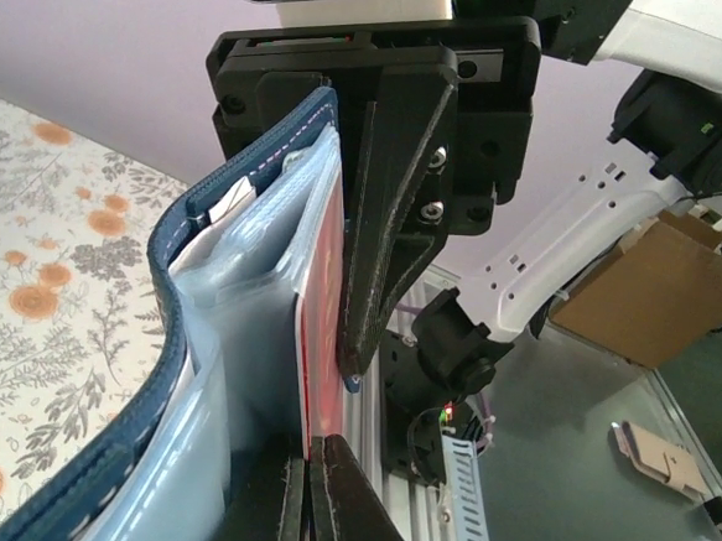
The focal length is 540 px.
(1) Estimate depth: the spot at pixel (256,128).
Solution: Measured from the camera, the spot at pixel (256,128) is 165 mm away.
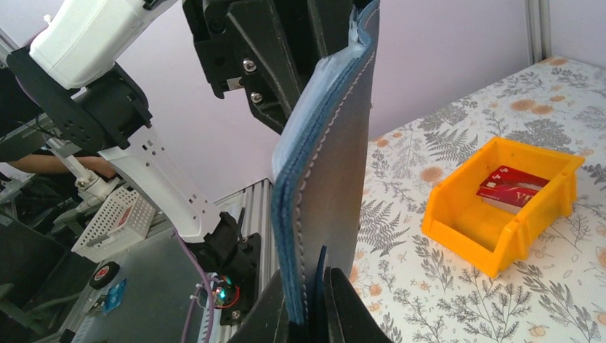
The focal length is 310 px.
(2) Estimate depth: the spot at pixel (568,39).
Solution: Measured from the camera, the spot at pixel (568,39) is 640 mm away.
